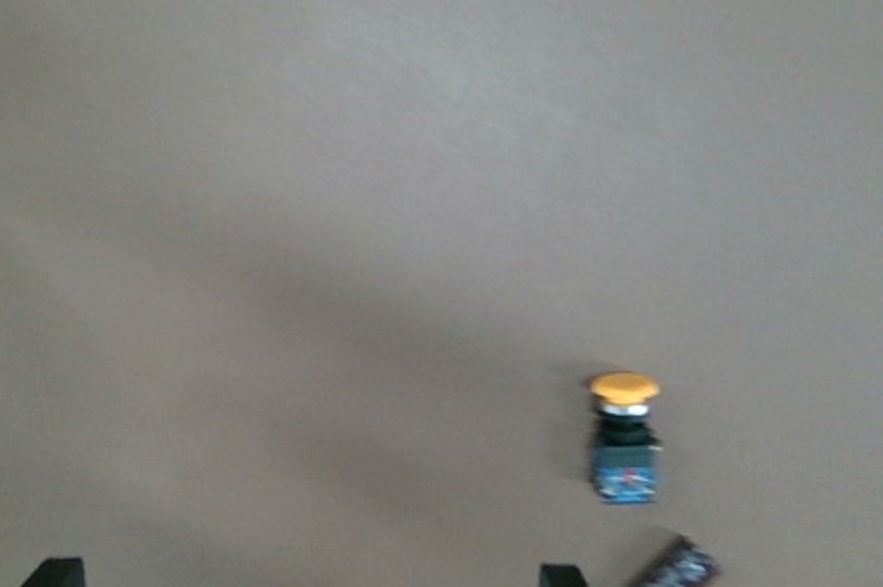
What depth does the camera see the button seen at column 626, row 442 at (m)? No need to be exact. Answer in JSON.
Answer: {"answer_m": 0.49}
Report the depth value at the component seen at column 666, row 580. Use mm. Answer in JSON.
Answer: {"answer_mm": 510}
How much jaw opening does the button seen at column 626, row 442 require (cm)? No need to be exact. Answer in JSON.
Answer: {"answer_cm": 4}
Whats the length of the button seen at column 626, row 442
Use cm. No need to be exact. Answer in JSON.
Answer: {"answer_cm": 8}
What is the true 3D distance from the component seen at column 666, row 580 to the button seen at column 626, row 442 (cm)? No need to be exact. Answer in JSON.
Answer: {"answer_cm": 10}
